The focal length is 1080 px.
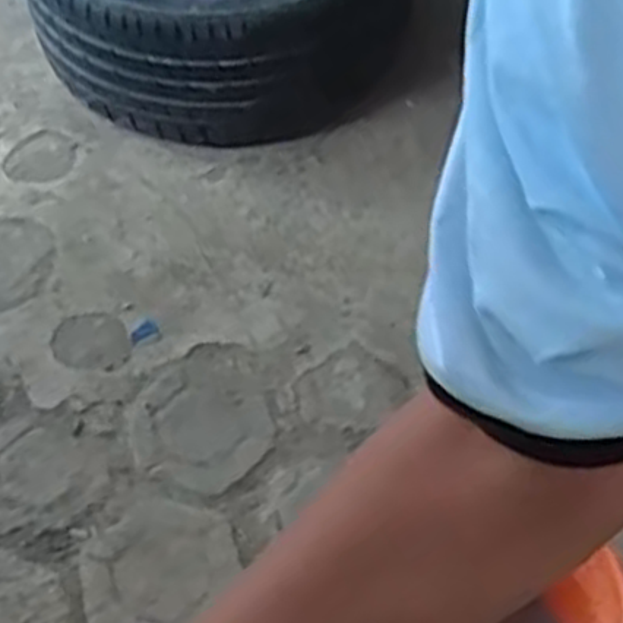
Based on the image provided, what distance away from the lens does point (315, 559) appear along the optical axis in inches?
16.01

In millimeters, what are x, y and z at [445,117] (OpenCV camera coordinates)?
(209, -303, 1686)

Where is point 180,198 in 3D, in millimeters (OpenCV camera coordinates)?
(-196, -170, 1596)

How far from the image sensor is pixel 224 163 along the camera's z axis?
1.65 meters

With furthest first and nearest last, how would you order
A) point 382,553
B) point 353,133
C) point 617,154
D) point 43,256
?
point 353,133
point 43,256
point 382,553
point 617,154

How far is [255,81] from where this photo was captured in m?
1.55

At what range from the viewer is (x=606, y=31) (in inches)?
11.34

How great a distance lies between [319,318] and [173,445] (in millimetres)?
273

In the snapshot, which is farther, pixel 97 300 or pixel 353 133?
pixel 353 133

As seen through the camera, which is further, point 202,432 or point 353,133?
point 353,133

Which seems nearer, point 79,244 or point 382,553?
point 382,553

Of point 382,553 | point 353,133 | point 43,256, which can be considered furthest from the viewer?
point 353,133

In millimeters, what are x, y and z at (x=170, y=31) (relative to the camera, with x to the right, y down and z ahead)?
(-195, -387, 1464)

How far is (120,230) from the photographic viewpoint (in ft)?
5.09

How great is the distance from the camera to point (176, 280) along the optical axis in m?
1.51

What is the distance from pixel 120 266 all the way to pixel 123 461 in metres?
0.31

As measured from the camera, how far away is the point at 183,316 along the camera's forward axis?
1478 millimetres

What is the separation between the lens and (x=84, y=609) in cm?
123.8

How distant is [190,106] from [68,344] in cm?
39.8

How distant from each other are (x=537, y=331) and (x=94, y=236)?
127.5 centimetres

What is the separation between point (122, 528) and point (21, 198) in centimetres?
55.8

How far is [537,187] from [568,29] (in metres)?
0.05

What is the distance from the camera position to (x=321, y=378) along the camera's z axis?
1422 millimetres
